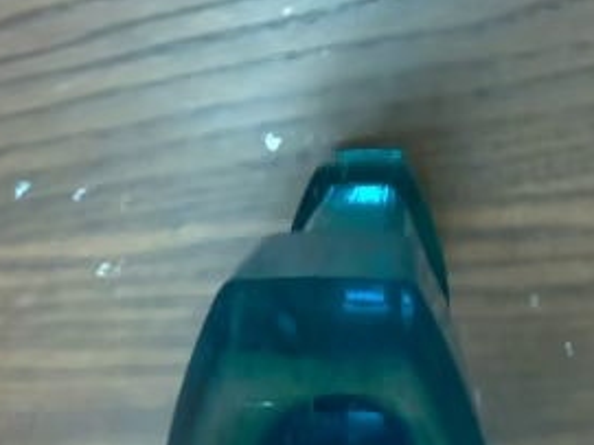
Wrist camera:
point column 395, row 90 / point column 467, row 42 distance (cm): 2.3
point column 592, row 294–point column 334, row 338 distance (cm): 16.3
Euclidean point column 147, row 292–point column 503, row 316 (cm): 10.7
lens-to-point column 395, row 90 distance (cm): 19.8
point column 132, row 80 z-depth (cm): 20.4
